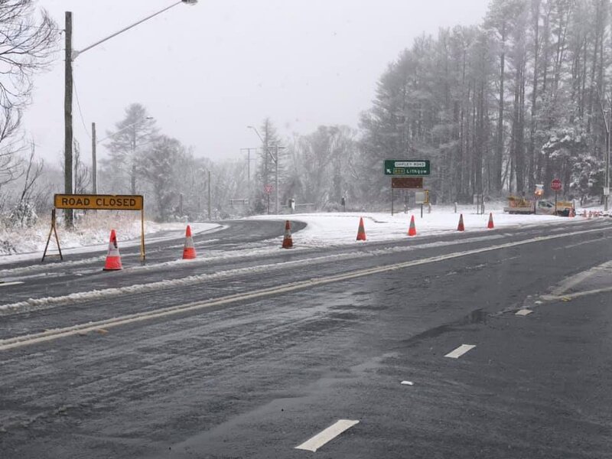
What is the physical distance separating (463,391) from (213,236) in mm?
20985

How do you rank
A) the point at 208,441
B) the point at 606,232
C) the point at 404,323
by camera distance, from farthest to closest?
the point at 606,232 → the point at 404,323 → the point at 208,441

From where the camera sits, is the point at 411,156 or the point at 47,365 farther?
the point at 411,156

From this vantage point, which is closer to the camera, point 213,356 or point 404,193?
point 213,356

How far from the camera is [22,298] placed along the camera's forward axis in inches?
372

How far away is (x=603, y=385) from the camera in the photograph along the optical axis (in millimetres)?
5180

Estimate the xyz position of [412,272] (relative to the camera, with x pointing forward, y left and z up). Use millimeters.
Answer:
(12562, -2064, -836)

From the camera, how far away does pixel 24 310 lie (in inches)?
330

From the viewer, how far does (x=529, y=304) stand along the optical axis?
9023 millimetres

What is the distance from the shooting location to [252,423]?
425 centimetres

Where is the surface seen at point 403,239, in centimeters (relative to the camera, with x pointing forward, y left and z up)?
(2253, -338, -33)

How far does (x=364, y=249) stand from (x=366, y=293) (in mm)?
8246

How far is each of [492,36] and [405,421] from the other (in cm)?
6813

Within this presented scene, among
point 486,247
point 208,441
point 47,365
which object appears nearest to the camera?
point 208,441

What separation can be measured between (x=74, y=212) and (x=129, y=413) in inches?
915

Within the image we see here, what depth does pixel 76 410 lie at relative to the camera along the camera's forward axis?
177 inches

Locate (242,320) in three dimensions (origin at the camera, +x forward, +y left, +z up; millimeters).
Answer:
(7707, 749, -1075)

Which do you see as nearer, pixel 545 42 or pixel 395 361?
pixel 395 361

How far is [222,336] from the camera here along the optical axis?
22.2ft

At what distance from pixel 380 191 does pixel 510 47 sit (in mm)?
20309

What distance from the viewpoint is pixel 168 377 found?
529 centimetres

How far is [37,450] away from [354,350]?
3.21m

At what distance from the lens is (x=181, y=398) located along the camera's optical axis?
4766 mm
